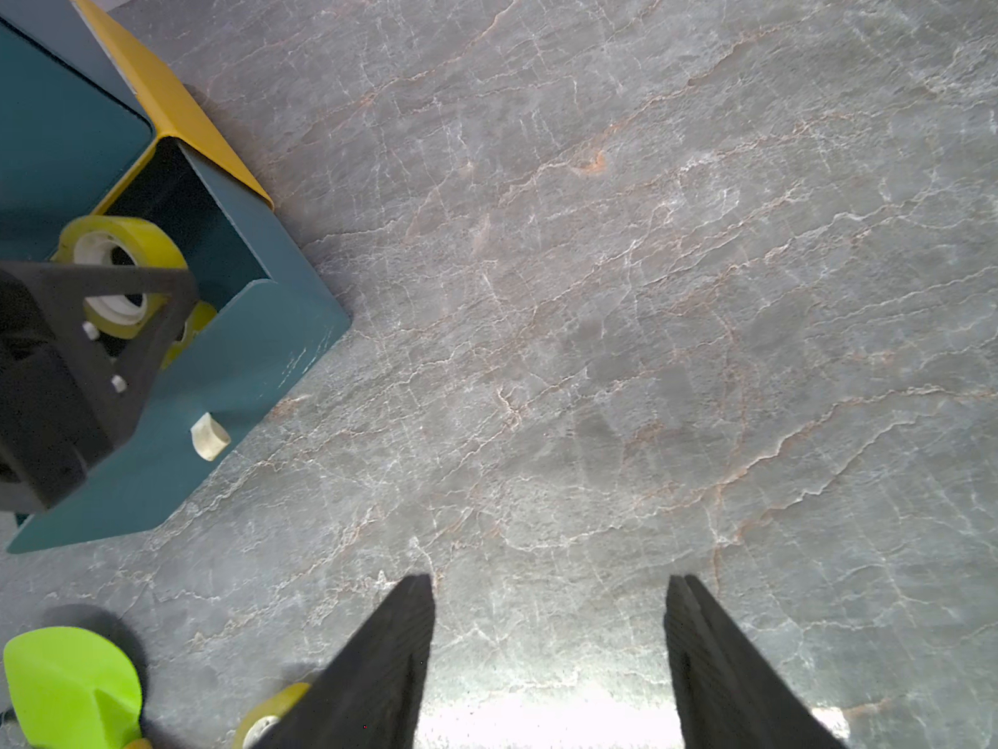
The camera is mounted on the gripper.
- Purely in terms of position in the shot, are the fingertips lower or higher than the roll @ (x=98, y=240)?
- The fingertips are lower in the shot.
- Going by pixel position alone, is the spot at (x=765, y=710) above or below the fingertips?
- In the picture, the spot at (x=765, y=710) is below the fingertips.
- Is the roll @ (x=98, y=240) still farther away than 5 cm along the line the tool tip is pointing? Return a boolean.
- true
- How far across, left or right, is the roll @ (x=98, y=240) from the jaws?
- Compared with the fingertips, the roll @ (x=98, y=240) sits off to the side by 17.9 cm to the left.
